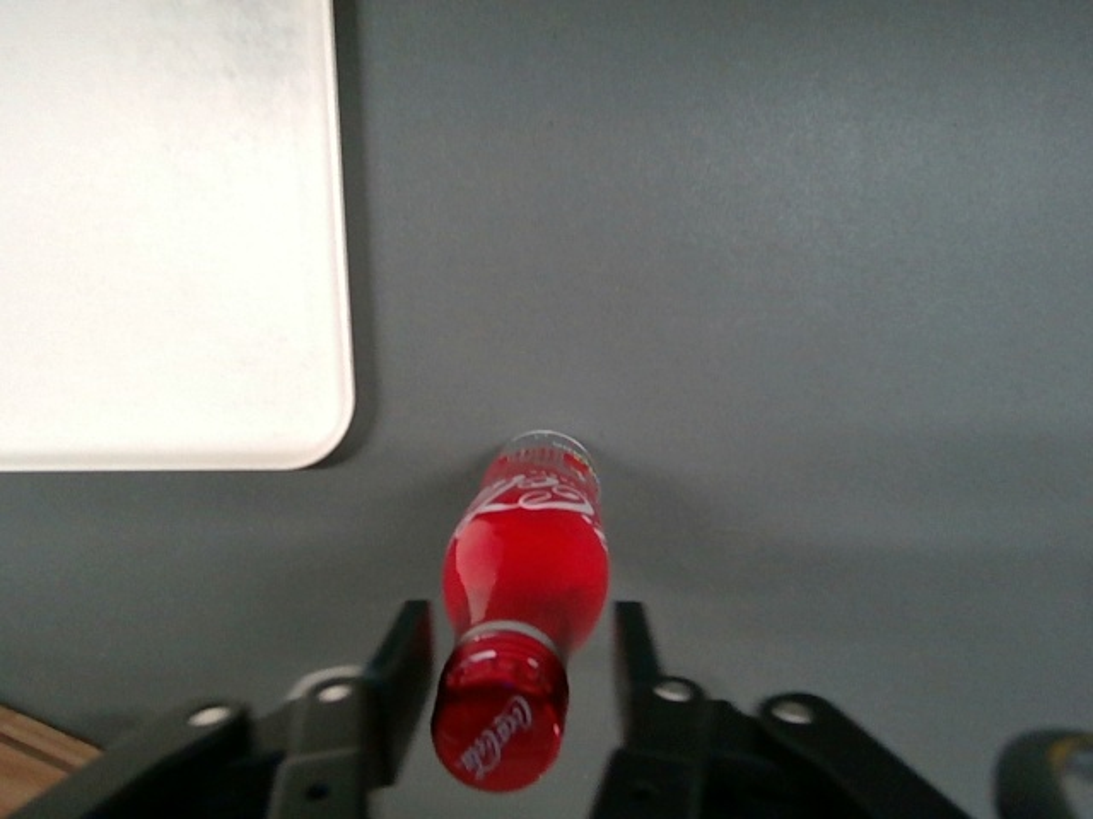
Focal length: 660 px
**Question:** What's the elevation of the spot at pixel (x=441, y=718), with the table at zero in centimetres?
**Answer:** 18.0

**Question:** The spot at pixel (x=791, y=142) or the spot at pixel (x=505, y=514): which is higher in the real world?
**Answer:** spot at pixel (x=505, y=514)

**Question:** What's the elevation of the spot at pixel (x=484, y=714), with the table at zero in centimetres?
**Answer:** 18.2

